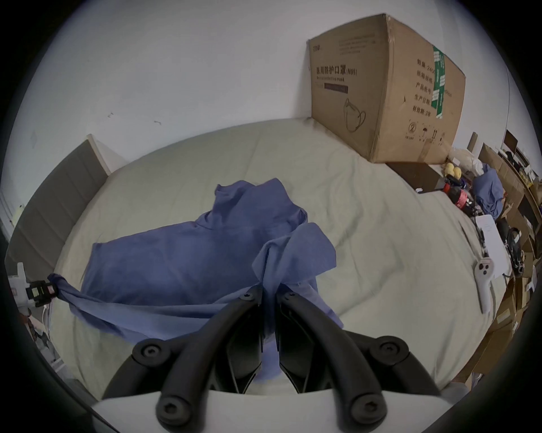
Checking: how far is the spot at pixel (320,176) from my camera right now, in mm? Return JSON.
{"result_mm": 386}
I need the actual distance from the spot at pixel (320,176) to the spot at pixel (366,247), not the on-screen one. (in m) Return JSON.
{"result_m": 0.21}
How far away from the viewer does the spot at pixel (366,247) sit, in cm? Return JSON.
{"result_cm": 24}
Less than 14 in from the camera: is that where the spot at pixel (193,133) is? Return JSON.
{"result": false}
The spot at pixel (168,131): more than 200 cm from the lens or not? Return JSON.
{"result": false}
